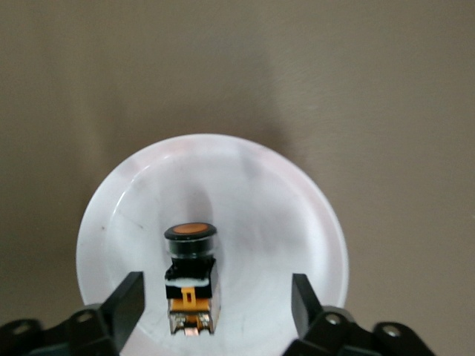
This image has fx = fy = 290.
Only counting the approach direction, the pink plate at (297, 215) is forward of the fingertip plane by 3.4 cm.
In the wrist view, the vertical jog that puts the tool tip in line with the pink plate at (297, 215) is 3.1 cm up.
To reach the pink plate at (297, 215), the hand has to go right.
